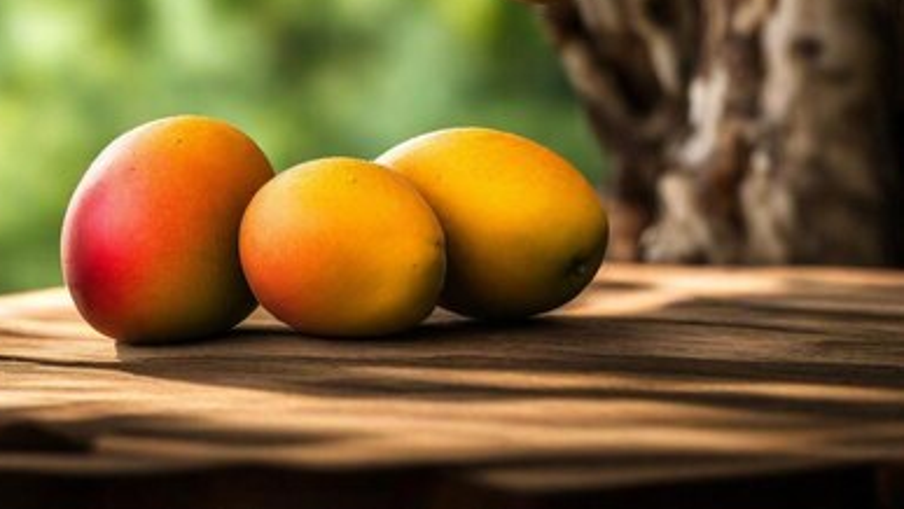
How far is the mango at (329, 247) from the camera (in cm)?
124.5
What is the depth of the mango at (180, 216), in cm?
127.1
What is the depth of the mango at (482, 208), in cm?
128.6
